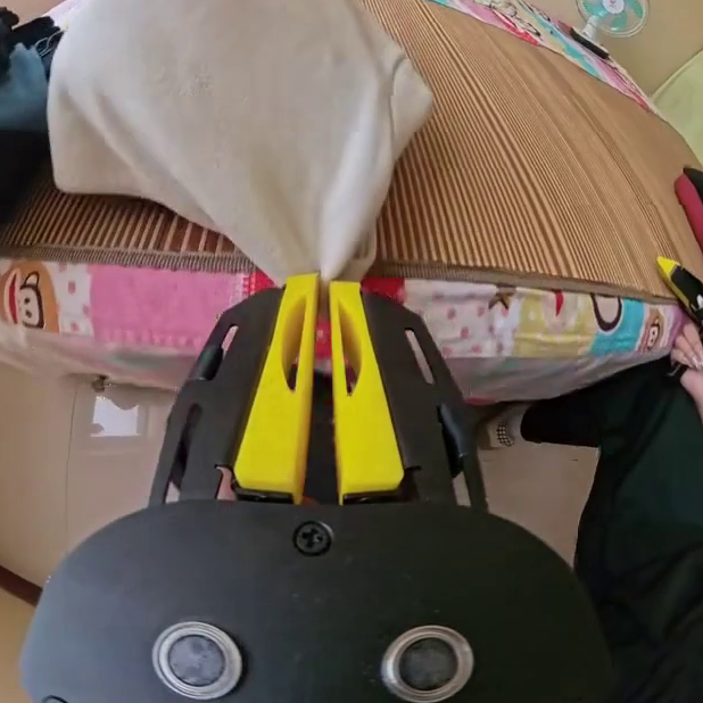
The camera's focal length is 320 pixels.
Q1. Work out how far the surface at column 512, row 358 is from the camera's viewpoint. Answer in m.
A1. 0.339

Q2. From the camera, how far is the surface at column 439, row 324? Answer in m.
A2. 0.299

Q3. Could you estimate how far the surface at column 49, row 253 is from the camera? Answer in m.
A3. 0.218

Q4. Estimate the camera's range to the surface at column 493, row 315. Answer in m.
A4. 0.311

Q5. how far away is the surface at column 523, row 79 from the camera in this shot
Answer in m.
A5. 0.521

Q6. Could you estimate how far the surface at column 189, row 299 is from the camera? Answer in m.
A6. 0.250

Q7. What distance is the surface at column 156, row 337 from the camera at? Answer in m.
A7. 0.255

